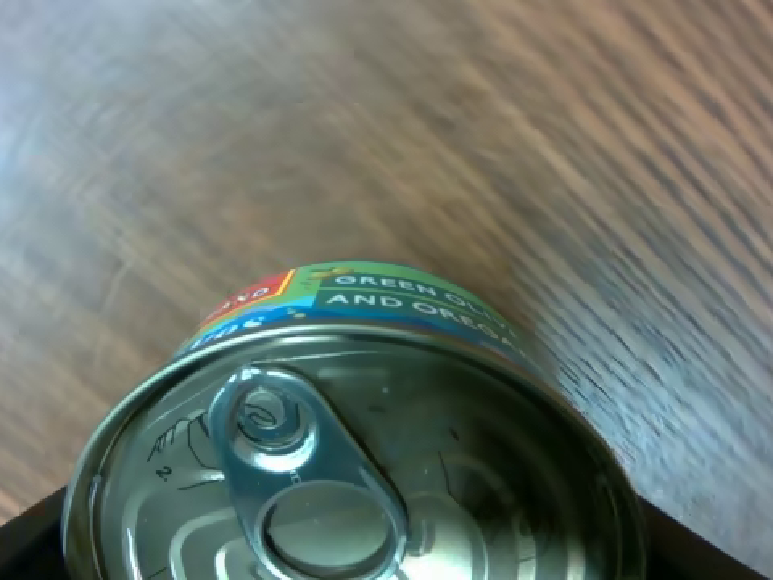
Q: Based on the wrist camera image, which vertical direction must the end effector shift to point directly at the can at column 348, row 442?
up
